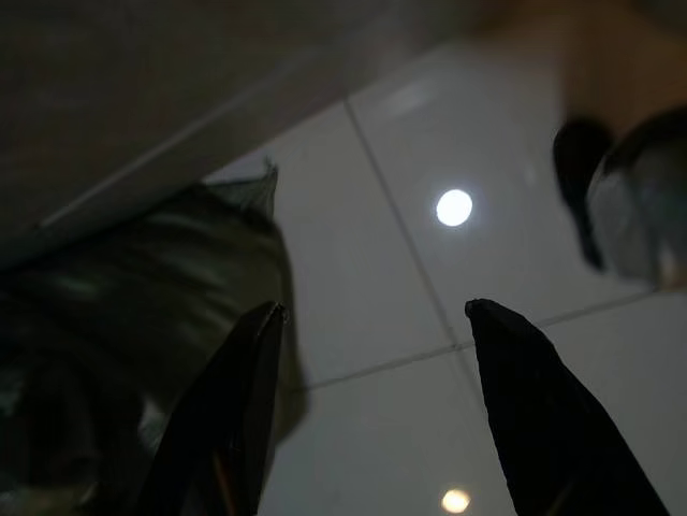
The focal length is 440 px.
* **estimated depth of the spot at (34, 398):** 38.7 centimetres.
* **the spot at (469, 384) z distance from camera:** 69.1 centimetres.
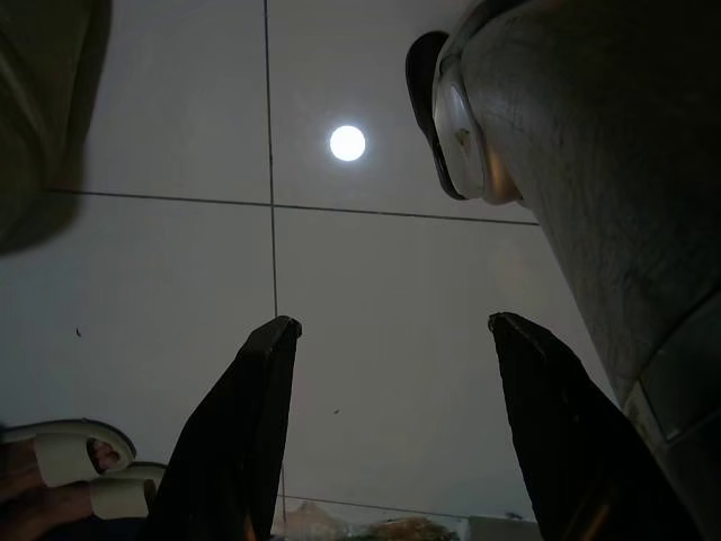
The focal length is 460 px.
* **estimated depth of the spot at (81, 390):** 83.0 centimetres.
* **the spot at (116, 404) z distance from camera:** 83.1 centimetres.
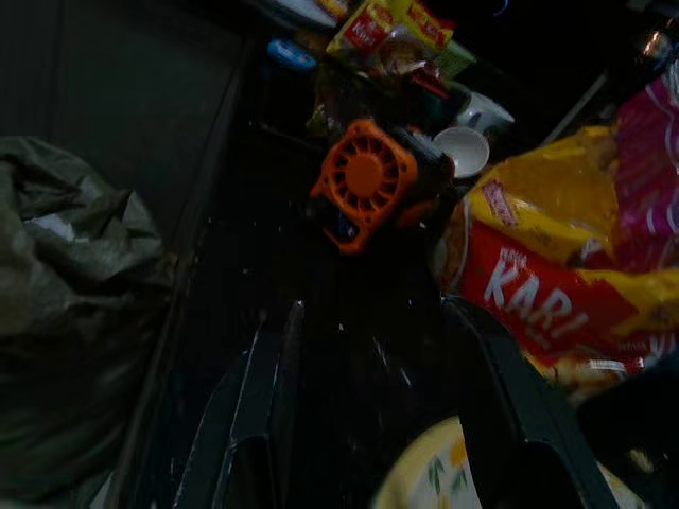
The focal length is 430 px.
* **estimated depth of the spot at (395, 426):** 21.6 centimetres.
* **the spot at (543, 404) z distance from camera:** 7.3 centimetres.
